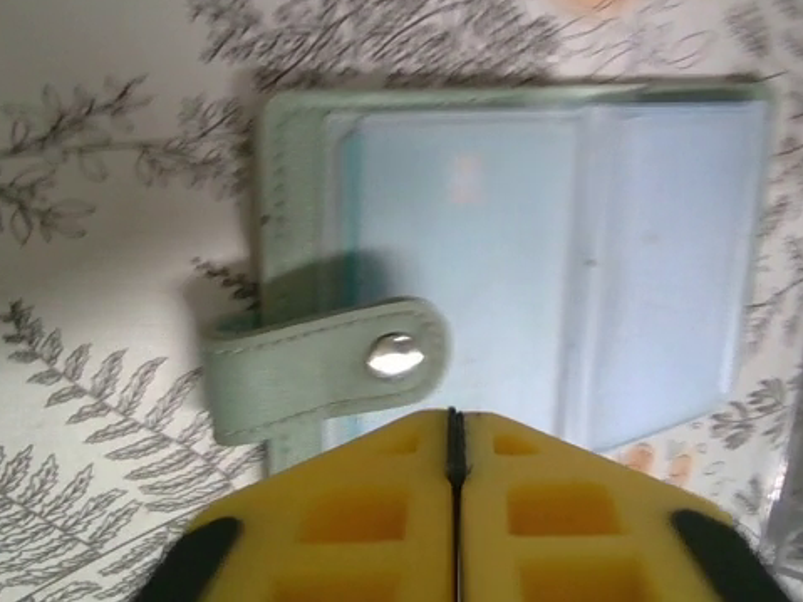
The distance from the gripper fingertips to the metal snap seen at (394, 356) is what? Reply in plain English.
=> The gap between the jaw tips and the metal snap seen at (394, 356) is about 0.033 metres.
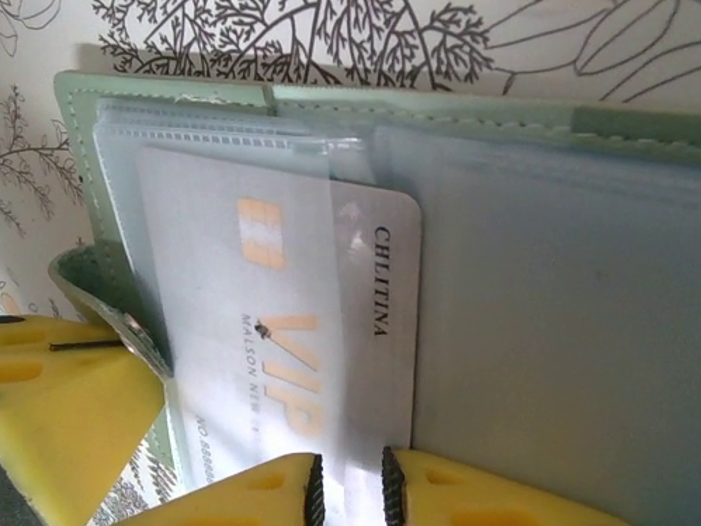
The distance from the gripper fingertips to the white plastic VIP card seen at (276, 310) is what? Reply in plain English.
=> The gap between the jaw tips and the white plastic VIP card seen at (276, 310) is about 0.031 metres.
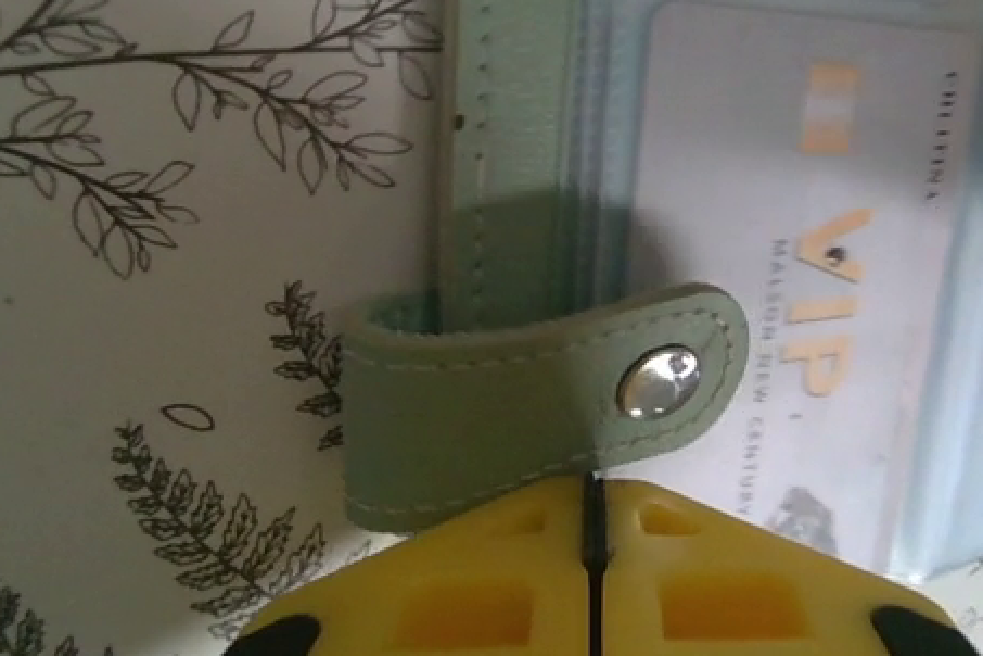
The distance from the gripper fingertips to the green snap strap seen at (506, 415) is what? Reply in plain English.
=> The gap between the jaw tips and the green snap strap seen at (506, 415) is about 0.018 metres.
